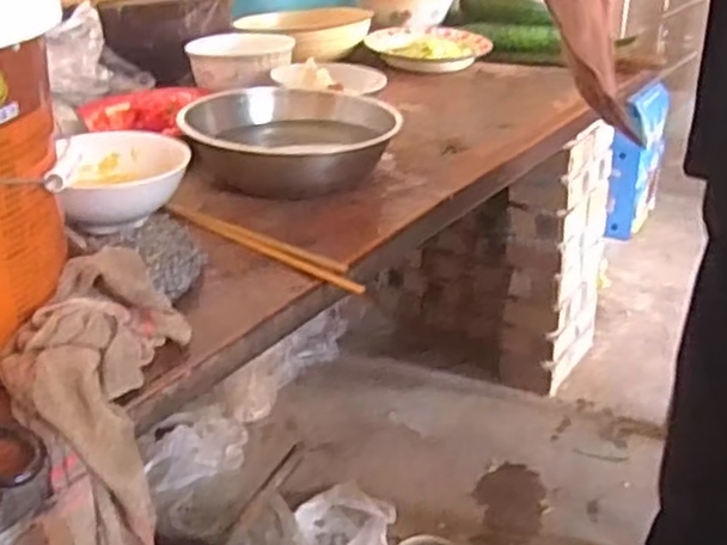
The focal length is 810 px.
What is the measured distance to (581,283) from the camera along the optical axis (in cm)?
166.6

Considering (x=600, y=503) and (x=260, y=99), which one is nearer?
(x=260, y=99)

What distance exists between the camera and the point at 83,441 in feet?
1.665

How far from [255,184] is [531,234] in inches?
32.12

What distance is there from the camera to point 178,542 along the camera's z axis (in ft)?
3.593

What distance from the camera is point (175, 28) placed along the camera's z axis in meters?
1.167

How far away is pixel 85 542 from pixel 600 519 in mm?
1009

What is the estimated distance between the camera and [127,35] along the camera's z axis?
3.726 feet

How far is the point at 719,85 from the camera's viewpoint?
2.307ft

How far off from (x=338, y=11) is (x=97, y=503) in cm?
107.1

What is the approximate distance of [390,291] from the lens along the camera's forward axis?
1850 mm

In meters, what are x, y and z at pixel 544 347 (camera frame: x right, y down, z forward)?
(0.354, 0.147, 1.614)

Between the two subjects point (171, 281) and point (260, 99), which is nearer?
point (171, 281)

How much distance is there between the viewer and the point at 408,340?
1871 mm

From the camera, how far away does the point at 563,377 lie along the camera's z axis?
1667mm

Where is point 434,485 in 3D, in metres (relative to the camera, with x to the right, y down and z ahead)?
(0.122, 0.367, 1.406)

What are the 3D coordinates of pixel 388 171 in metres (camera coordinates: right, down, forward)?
(0.028, -0.117, 0.946)

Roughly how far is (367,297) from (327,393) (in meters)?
0.313

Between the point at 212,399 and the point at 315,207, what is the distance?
712mm

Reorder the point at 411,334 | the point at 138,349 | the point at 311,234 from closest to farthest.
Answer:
the point at 138,349 < the point at 311,234 < the point at 411,334

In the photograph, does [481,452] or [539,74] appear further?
[481,452]

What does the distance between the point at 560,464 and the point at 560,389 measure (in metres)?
0.237

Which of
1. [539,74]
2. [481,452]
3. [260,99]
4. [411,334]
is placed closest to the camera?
[260,99]
